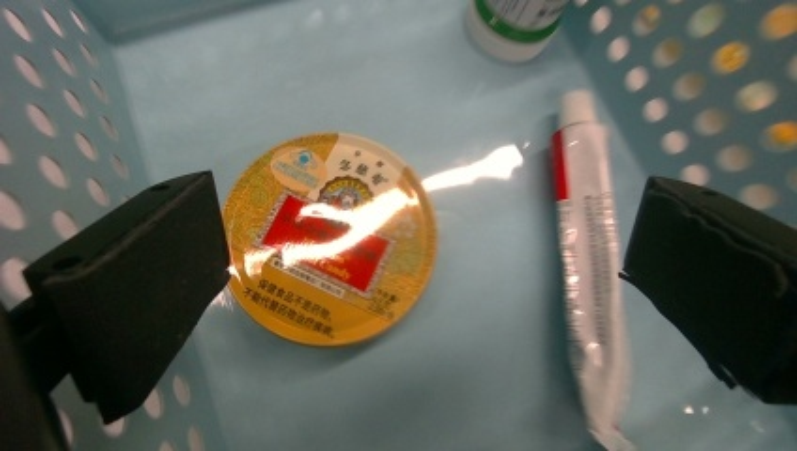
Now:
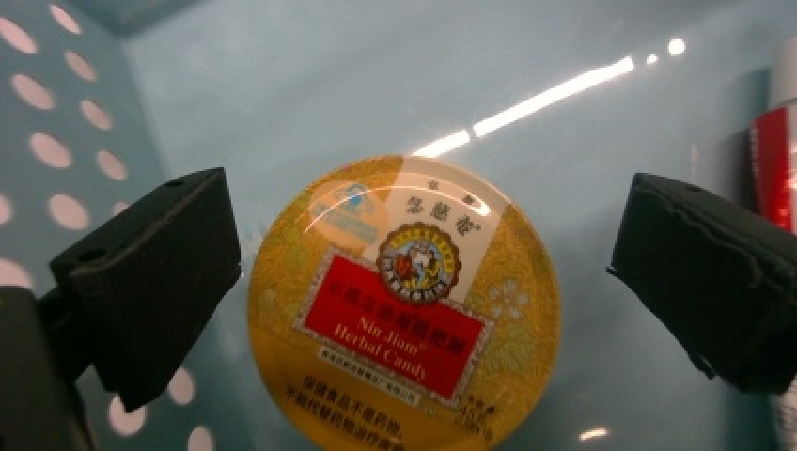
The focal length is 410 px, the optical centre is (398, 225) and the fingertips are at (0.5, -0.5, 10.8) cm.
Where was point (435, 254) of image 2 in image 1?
[358, 196]
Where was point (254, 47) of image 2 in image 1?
[224, 64]
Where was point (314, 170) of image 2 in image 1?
[275, 140]
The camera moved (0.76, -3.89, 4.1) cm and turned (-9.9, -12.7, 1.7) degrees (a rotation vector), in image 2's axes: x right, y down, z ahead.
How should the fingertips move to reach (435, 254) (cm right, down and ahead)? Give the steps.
In image 1: (358, 196)
Lens distortion: small
With the camera's turn undone = (358, 196) rotated by (9.9, 12.7, -1.7) degrees = (448, 123)
Disparity in y = 123 − 254 = -131 px
Pixels from centre = 123 − 225 = -102 px
Depth = (focal length × move down − pixels from centre × move ahead) ÷ disparity = (410 × (-3.89) − (-102) × 4.1) ÷ (-131) = (-1594.9 − (-418.2)) ÷ (-131) = -1176.7 ÷ (-131) = 9.0 cm
Right of the camera = (x − centre x) × depth ÷ focal length = (435 − 398) × 9.0 ÷ 410 = 0.8 cm
Down from the camera = (y − centre y) × depth ÷ focal length = (254 − 225) × 9.0 ÷ 410 = 0.6 cm
From the fingertips = (right, down, depth) − fingertips = (0.8, 0.6, 9.0) − (0.5, -0.5, 10.8) = (0.3, 1.1, -1.8) cm
Would the fingertips close on that exact spot? yes
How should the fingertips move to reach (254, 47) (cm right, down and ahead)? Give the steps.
In image 1: (224, 64)
Lens distortion: small
With the camera's turn undone = (224, 64) rotated by (9.9, 12.7, -1.7) degrees = (308, -6)
Disparity in x = 308 − 254 = 54 px
Pixels from centre = 308 − 398 = -90 px
Depth = (focal length × move right − pixels from centre × move ahead) ÷ disparity = (410 × 0.76 − (-90) × 4.1) ÷ 54 = (311.6 − (-369)) ÷ 54 = 680.6 ÷ 54 = 12.6 cm
Right of the camera = (x − centre x) × depth ÷ focal length = (254 − 398) × 12.6 ÷ 410 = -4.4 cm
Down from the camera = (y − centre y) × depth ÷ focal length = (47 − 225) × 12.6 ÷ 410 = -5.5 cm
From the fingertips = (right, down, depth) − fingertips = (-4.4, -5.5, 12.6) − (0.5, -0.5, 10.8) = (-4.9, -5.0, 1.8) cm
Would the fingertips close on that exact spot? no
